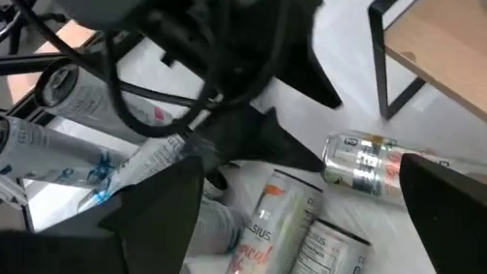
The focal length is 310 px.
Ignoring the half of the frame that the silver beverage can located at (18, 150) is missing from, which half remains to look at, left or right? left
To centre the silver beverage can located at (18, 150) in the photo, should the silver beverage can located at (18, 150) be slid left or right, as seen from the camera? right
When a scanner sweeps this picture from top to bottom, does it reach the neighbour can located at (221, 221) later than the silver beverage can located at (18, 150)? yes
